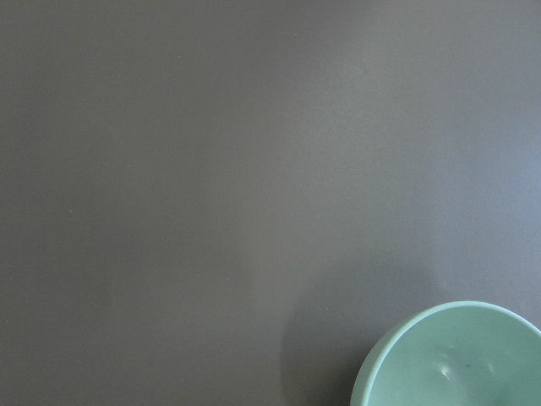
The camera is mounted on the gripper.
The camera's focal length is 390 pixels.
Estimate depth: the spot at pixel <334, 181>.
Answer: 27.7 cm or so.
Tell me how far into the scene the spot at pixel <88, 349> sits, measured from the camera.
Answer: Roughly 21.9 cm from the viewpoint.
I want to know how far the spot at pixel <464, 97> is from the camera.
Answer: Roughly 31.9 cm.
Estimate the distance that separates the spot at pixel <3, 158> and the spot at pixel <523, 376>.
Answer: My estimate is 33.5 cm.
Which is nearer in depth, the spot at pixel <3, 158> or the spot at pixel <439, 250>?
Answer: Should be the spot at pixel <3, 158>.
For this image, determine the depth of the spot at pixel <523, 376>.
Answer: 23.0 cm, roughly.
Camera-to-spot at pixel <265, 293> range?
Answer: It's about 24.7 cm away.
